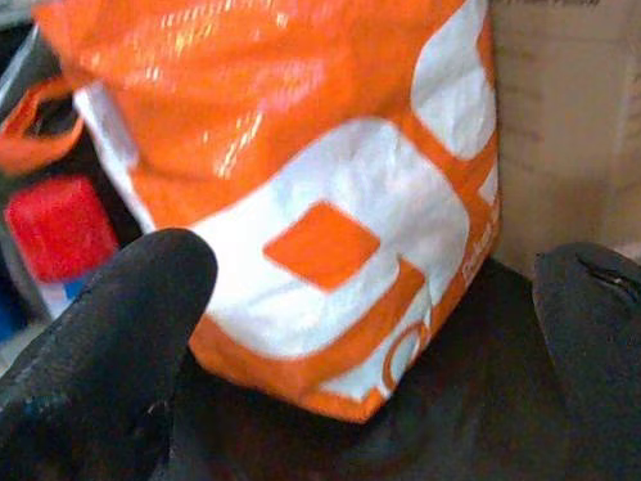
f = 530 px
**Question:** Is it point x=527, y=143 or point x=320, y=283 that's farther from the camera?
**Answer:** point x=527, y=143

**Question:** Out of point x=491, y=57 and point x=41, y=351, which is closer in?
**Answer:** point x=41, y=351

**Question:** Next: point x=185, y=77 or point x=348, y=230, which is closer to the camera?
**Answer:** point x=185, y=77

**Question:** If I'm looking through this camera, how far away is point x=407, y=300? I need it in centimetres. Just the number.
**Answer:** 38.6

**Question:** how far apart point x=527, y=143 and point x=41, y=351
I need it in centimetres. Just the number.
**Answer:** 44.3

